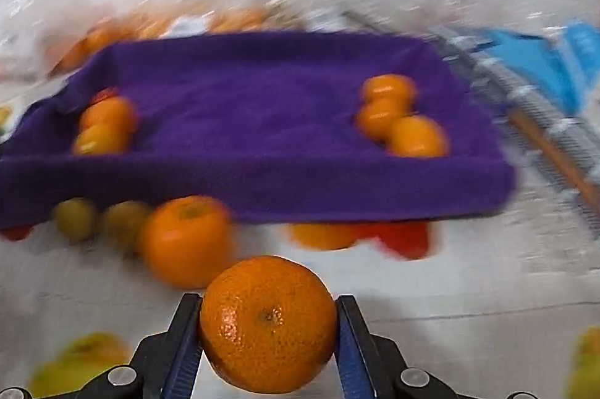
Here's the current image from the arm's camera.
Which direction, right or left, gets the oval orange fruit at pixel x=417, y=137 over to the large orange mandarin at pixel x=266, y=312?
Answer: left
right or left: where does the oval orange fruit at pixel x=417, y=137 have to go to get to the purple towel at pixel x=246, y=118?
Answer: left
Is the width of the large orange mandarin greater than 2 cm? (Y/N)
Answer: Y.
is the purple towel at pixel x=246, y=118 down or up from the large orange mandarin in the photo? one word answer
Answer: up
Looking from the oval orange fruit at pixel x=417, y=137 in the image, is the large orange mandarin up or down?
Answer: down
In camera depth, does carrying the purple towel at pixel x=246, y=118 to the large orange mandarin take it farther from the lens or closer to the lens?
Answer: closer
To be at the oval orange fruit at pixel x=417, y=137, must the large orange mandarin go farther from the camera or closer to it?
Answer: farther
